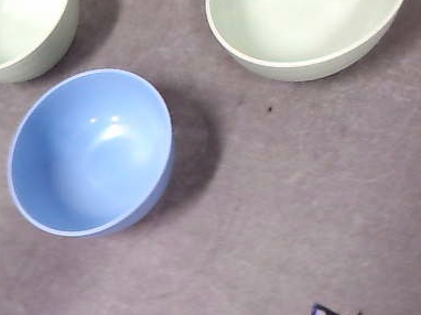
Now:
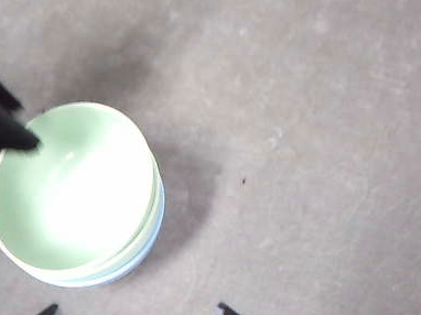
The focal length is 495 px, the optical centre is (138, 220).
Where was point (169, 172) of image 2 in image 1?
[186, 111]
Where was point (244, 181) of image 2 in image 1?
[270, 109]
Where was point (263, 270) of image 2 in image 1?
[296, 208]
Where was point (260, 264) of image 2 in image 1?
[292, 202]
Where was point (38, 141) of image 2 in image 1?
moved
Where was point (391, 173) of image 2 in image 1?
out of view
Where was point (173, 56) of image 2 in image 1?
out of view
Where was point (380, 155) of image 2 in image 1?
out of view
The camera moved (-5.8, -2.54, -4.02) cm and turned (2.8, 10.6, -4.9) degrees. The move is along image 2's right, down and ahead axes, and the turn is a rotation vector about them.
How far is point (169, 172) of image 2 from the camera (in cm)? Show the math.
Match in image 1: (186, 111)
Lens distortion: small
Without the rotation = (186, 111) rotated by (-2.8, -10.6, 4.9) degrees = (102, 137)
Shift in x = 102 - 169 = -67 px
Pixels from centre = 102 - 138 = -36 px
Depth = (focal length × move right - pixels from centre × move ahead) / shift = (495 × (-5.8) - (-36) × (-4.02)) / (-67) = (-2871 - 144.72) / (-67) = -3015.72 / (-67) = 45.0 cm
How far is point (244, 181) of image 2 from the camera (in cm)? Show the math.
Match in image 1: (270, 109)
Lens distortion: small
Without the rotation = (270, 109) rotated by (-2.8, -10.6, 4.9) degrees = (182, 145)
Shift in x = 182 - 244 = -62 px
Pixels from centre = 182 - 138 = 44 px
Depth = (focal length × move right - pixels from centre × move ahead) / shift = (495 × (-5.8) - 44 × (-4.02)) / (-62) = (-2871 - (-176.88)) / (-62) = -2694.12 / (-62) = 43.5 cm
